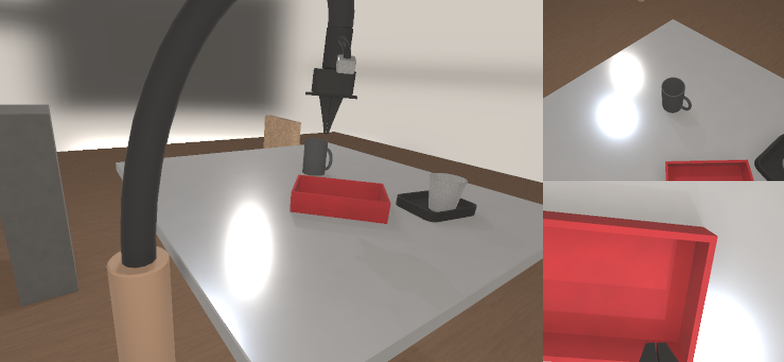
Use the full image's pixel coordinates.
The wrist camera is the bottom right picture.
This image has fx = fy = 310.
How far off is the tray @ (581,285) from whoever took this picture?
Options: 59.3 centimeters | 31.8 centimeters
31.8 centimeters

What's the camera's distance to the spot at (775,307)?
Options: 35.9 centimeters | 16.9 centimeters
35.9 centimeters

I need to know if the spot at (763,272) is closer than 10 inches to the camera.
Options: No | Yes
No

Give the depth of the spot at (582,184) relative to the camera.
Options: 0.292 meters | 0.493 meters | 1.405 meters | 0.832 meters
0.292 meters

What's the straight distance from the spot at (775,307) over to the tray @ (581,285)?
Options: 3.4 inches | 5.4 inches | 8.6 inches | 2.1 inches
8.6 inches

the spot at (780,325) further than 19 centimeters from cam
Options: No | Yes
Yes

